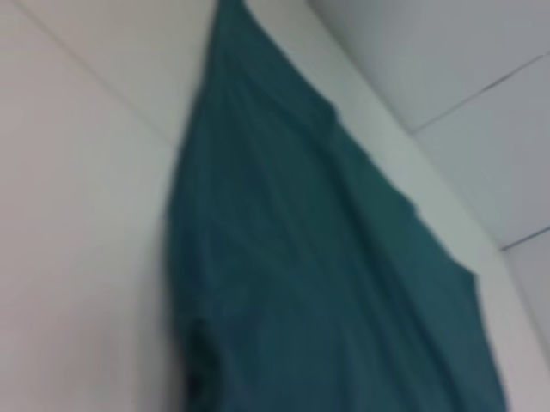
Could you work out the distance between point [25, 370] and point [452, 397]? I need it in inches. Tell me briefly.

Point [25, 370] and point [452, 397] sit about 15.4 inches from each other.

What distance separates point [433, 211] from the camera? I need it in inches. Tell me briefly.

The scene depth at point [433, 211] is 31.7 inches.

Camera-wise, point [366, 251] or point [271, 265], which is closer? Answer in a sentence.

Of point [271, 265] and point [366, 251], the one nearer the lens is point [271, 265].

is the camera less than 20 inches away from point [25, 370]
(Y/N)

Y.

